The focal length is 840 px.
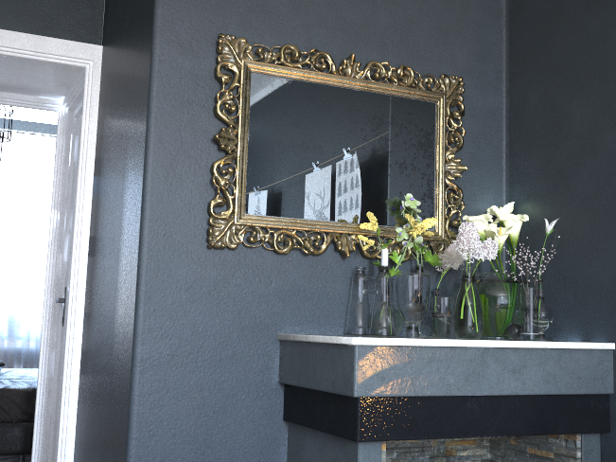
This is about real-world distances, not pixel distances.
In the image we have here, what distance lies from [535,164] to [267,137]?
109cm

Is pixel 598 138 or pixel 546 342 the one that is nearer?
pixel 546 342

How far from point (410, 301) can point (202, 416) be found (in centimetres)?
82

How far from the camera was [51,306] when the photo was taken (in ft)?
15.4

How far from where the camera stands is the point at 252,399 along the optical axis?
295 centimetres

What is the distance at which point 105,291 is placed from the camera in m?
3.37

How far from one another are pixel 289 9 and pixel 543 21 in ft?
3.38

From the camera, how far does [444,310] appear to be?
3.04 meters

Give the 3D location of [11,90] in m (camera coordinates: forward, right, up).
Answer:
(4.64, -1.61, 0.77)

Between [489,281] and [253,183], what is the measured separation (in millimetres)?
938

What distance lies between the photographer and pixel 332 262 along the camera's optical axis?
123 inches

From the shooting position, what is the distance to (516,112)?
3437mm

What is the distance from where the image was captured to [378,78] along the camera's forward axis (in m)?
3.22

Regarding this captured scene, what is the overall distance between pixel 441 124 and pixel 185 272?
1.19 meters

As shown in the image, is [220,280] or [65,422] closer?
[220,280]

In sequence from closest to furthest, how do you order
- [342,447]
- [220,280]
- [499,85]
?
1. [342,447]
2. [220,280]
3. [499,85]

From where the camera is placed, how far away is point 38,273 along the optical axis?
8.13 m

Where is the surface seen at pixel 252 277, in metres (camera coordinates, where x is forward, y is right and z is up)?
(2.99, -0.20, -0.17)

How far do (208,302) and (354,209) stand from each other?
65 cm

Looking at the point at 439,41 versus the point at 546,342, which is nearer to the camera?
the point at 546,342

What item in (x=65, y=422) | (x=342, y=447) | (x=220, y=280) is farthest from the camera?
(x=65, y=422)

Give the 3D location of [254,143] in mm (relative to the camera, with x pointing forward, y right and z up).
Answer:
(3017, -193, 315)

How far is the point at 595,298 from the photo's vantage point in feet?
9.63
